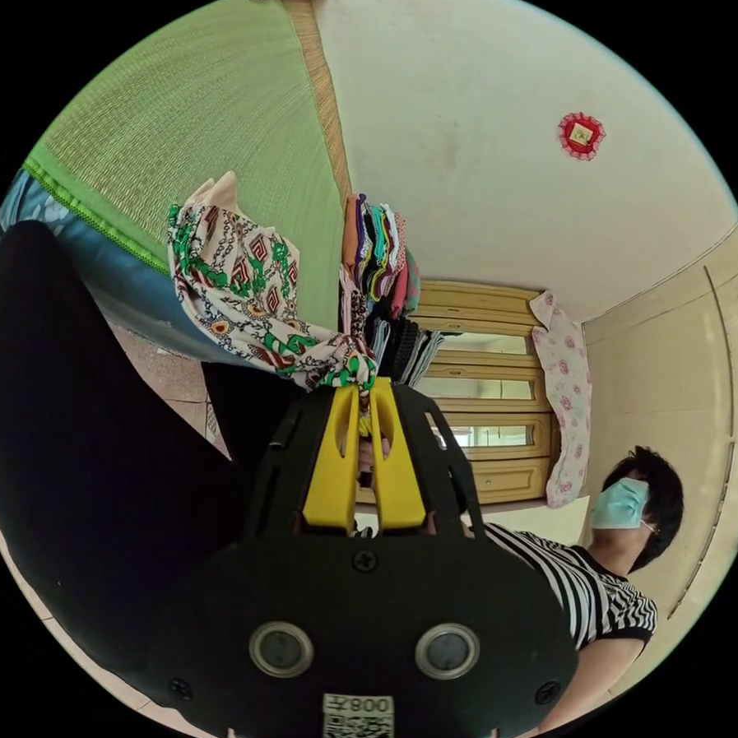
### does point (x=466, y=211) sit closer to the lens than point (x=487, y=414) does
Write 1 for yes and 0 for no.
1

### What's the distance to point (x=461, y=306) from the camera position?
2.30 meters

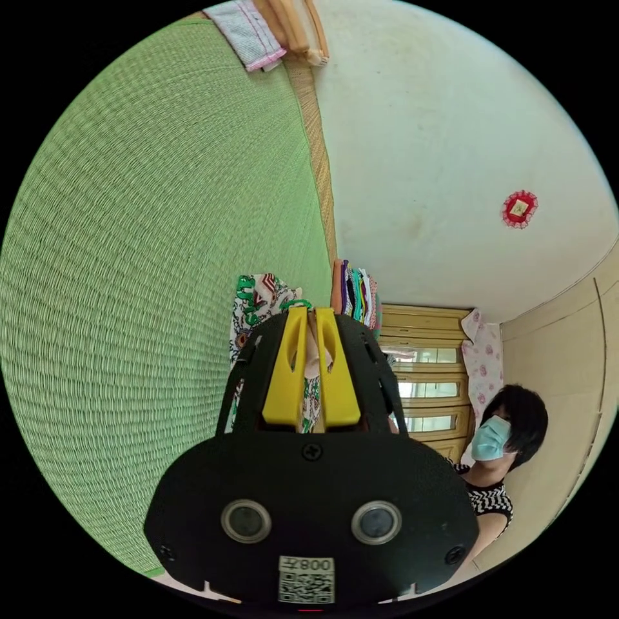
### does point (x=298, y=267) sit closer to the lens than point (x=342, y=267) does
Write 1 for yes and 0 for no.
1

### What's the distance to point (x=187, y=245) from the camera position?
0.15 meters

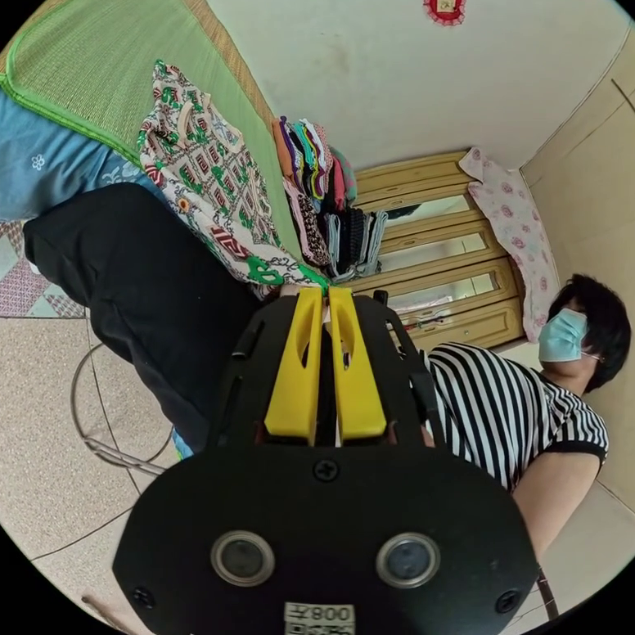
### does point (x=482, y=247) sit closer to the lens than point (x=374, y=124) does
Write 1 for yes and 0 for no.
0

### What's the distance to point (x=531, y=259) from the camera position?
1.72 meters

